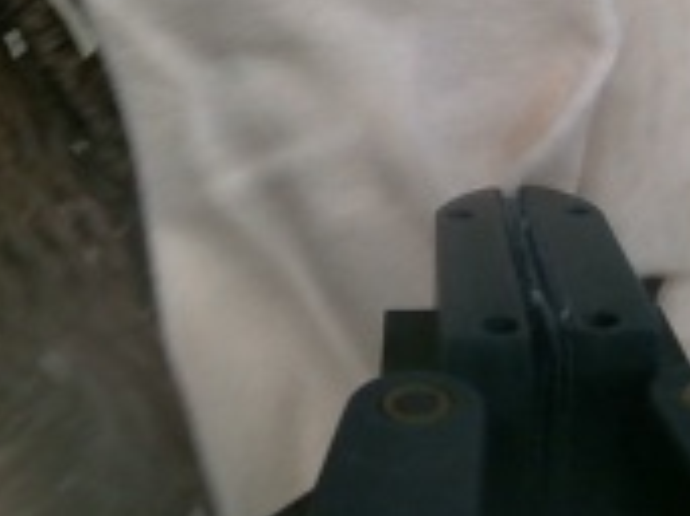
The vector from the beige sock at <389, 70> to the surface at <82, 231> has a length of 43 mm.
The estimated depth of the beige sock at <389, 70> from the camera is 97 mm.
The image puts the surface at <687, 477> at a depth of 63 mm.
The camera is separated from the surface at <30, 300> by 117 mm.
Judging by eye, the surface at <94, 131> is 152 mm from the camera.
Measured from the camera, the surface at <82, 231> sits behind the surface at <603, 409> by 34 mm.
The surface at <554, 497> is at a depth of 81 mm.
